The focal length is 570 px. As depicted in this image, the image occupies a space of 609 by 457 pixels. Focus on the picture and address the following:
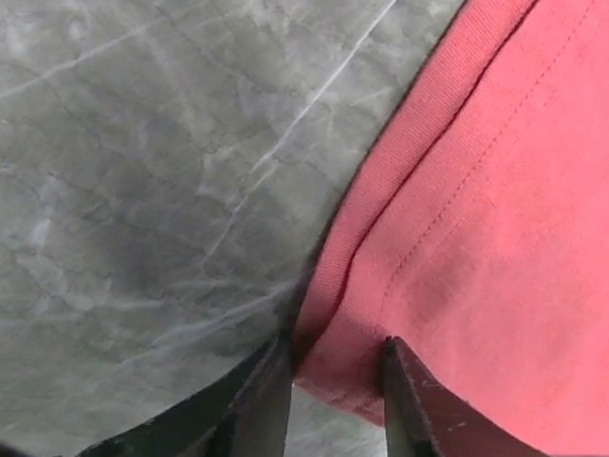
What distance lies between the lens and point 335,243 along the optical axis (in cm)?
14.1

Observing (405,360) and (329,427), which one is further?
(329,427)

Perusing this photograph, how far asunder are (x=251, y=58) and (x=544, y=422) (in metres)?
0.168

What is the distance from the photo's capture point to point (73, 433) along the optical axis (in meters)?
0.139

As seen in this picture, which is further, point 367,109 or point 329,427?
point 329,427

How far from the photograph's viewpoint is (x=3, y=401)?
5.11 inches

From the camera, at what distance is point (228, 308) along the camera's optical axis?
140 millimetres

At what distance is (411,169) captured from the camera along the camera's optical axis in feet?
0.458

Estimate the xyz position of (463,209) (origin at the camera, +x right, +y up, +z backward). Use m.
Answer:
(0.041, 0.005, -0.145)

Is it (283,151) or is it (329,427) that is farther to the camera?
(329,427)

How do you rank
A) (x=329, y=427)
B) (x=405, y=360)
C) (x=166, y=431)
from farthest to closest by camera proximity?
(x=329, y=427), (x=405, y=360), (x=166, y=431)

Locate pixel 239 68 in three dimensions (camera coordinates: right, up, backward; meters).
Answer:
(-0.013, 0.032, -0.119)

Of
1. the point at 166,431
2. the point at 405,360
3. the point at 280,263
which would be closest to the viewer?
the point at 166,431

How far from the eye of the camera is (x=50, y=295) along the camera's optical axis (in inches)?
4.88

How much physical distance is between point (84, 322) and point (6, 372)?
20mm

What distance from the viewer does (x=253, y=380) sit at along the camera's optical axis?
106 millimetres

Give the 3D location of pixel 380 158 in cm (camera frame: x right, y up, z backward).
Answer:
(1.8, 1.6, -13.6)

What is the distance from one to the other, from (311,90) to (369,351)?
72mm

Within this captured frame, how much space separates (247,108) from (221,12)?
0.019m

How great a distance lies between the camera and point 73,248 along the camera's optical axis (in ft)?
0.399

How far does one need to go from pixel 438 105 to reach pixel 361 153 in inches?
0.85

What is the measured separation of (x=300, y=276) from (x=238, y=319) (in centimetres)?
1.9

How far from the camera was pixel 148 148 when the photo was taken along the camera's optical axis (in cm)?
11.9
